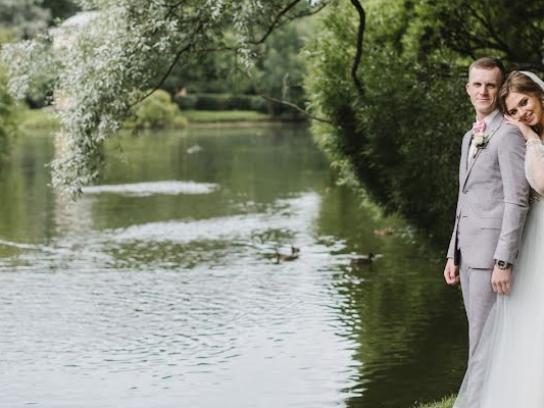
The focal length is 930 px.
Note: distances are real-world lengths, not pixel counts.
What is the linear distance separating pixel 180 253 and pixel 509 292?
580 inches

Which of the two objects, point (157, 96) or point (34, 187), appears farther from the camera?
point (157, 96)

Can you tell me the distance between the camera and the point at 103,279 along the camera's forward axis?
17.8 metres

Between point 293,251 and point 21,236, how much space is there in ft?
24.9

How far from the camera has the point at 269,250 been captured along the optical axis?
67.6 ft

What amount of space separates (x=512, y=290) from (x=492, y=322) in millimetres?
263

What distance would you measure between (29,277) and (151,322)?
4616 mm

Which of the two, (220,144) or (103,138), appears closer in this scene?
(103,138)

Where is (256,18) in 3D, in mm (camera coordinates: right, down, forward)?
(-202, -2473, 12444)

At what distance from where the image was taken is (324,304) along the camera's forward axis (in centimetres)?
1540

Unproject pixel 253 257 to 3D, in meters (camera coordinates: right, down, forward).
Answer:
(-0.39, 1.14, 19.78)

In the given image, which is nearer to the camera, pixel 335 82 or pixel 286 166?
pixel 335 82

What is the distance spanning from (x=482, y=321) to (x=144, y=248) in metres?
15.4

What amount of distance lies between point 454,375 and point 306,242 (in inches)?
420

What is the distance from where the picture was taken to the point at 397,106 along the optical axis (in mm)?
15639

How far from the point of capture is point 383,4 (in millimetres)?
19571

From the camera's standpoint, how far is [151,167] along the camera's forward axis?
41675mm

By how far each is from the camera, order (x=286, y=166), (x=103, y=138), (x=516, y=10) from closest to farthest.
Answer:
1. (x=103, y=138)
2. (x=516, y=10)
3. (x=286, y=166)

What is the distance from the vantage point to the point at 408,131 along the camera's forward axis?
15.5 metres

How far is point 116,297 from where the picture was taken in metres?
16.2

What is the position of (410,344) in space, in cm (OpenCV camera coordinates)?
(192, 195, 1279)

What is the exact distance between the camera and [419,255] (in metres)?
19.5

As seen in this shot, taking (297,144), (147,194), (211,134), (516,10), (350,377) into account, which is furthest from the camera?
(211,134)
